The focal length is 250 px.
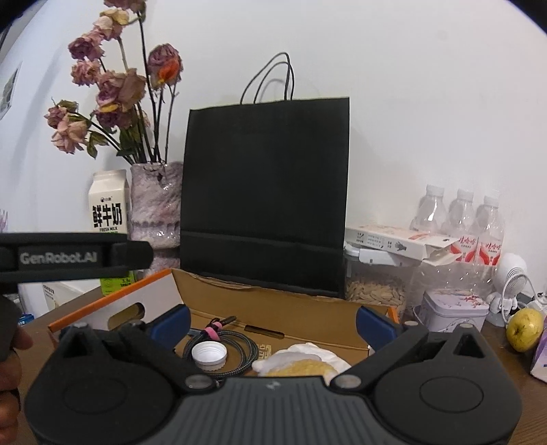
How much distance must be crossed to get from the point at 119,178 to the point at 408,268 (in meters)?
0.499

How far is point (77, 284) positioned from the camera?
0.700 metres

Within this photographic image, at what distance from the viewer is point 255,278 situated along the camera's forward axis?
1.212ft

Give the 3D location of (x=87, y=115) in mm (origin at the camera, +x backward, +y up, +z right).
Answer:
(-531, 394, -560)

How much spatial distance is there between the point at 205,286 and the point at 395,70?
48.9 cm

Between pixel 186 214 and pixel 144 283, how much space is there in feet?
0.418

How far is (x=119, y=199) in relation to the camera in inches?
14.92

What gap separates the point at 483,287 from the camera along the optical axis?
33.4cm

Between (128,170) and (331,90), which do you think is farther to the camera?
(128,170)

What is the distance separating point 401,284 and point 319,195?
17.2 centimetres

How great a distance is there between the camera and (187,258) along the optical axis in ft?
1.303

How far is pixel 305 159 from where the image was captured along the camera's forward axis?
0.311 meters

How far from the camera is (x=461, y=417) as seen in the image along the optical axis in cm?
3.4

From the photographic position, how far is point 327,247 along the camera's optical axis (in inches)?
12.86

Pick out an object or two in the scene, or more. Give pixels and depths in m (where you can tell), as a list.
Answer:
- apple (525, 329)
- open cardboard box (274, 301): 0.328 m
- seed jar (376, 284): 0.342 m
- black paper bag (267, 192): 0.338 m
- tin (455, 312): 0.280 m
- white bottle cap (209, 354): 0.260 m

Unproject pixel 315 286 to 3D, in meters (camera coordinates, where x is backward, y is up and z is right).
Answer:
(-0.345, -0.054, 0.056)

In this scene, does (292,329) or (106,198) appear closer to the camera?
(292,329)
